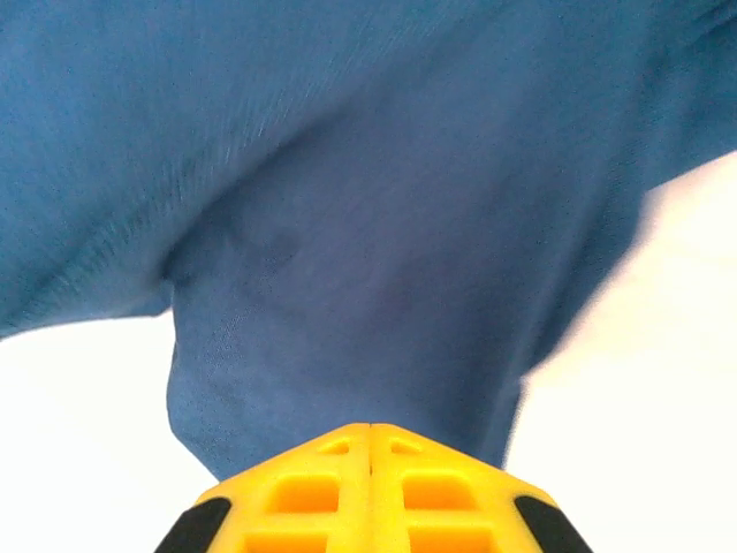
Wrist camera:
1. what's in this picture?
a rumpled piece of blue fabric lies on a bright white surface, with a yellow gripper poking in at the bottom.
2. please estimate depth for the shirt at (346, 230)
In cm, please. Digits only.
14.5
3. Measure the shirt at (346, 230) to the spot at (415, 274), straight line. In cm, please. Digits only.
2.6
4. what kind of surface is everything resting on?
a plain, bright white surface
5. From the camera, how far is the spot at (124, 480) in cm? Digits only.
17.3
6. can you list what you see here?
blue cloth, yellow gripper with black parts, white surface
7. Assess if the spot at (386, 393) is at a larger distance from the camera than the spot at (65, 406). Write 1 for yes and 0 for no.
0
